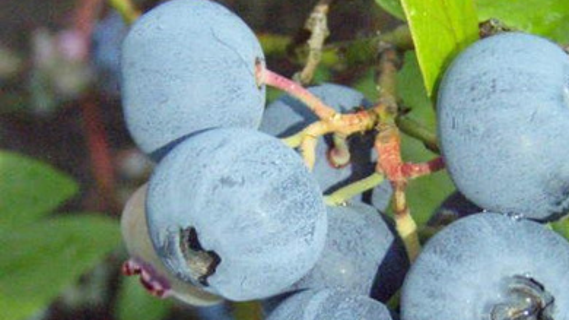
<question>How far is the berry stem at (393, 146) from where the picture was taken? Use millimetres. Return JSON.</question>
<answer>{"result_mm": 142}</answer>
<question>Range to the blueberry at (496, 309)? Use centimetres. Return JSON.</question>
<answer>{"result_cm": 12.9}</answer>
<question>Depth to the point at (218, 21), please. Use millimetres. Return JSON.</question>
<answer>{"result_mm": 141}</answer>
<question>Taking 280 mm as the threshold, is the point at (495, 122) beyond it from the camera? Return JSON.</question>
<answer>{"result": false}</answer>
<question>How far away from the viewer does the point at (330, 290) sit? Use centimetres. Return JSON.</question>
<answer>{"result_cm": 13.9}</answer>
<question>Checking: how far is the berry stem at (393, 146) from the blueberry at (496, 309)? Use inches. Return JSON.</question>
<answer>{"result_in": 0.8}</answer>
